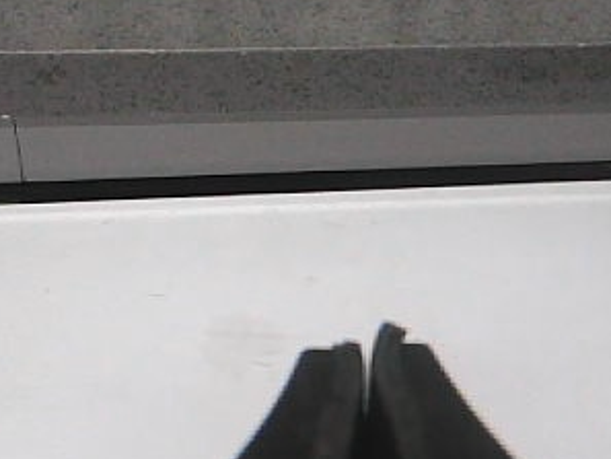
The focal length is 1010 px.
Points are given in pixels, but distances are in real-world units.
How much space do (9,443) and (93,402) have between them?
1.52 inches

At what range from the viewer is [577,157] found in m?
0.613

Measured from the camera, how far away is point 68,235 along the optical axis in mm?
565

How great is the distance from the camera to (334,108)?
56.4cm

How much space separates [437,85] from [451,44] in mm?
24

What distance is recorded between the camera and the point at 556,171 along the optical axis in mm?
621

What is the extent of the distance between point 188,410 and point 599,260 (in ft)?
0.791

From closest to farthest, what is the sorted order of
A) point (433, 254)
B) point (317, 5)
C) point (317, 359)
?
point (317, 359) < point (433, 254) < point (317, 5)

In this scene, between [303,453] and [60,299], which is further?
[60,299]

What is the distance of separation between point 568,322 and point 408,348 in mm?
407

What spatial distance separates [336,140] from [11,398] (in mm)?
231

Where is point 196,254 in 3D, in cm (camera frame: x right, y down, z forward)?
(-5.9, 1.3, 55.1)

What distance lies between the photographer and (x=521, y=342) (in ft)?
1.619

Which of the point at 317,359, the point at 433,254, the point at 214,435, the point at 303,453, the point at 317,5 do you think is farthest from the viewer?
the point at 317,5

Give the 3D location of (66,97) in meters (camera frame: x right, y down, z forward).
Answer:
(-0.128, -0.071, 0.549)

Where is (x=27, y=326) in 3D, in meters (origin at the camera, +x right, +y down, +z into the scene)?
(-0.135, 0.047, 0.504)

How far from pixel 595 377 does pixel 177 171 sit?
0.264m

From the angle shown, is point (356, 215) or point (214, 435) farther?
point (356, 215)

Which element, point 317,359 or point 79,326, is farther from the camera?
point 79,326

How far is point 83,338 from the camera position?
49.6 cm

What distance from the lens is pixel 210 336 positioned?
1.633ft

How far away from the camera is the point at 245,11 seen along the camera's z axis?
22.91 inches

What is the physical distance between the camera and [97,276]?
53.6 centimetres
